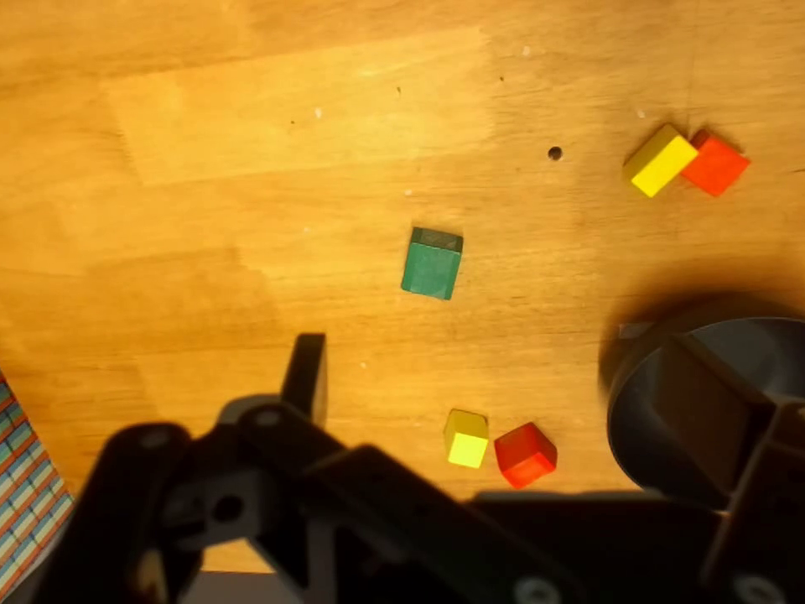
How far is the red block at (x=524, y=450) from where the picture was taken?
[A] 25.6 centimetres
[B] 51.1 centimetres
[B] 51.1 centimetres
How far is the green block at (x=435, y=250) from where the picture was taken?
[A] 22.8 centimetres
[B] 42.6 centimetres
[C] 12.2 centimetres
[B] 42.6 centimetres
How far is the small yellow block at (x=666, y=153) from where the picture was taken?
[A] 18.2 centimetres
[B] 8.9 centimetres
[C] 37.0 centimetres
[C] 37.0 centimetres
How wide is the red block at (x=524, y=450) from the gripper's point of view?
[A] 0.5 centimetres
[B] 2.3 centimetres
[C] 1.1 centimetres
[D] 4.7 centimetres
[D] 4.7 centimetres
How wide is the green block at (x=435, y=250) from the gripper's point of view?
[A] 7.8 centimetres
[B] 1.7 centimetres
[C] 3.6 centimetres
[C] 3.6 centimetres
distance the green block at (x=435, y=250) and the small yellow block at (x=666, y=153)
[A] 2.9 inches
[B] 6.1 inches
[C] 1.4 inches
[B] 6.1 inches
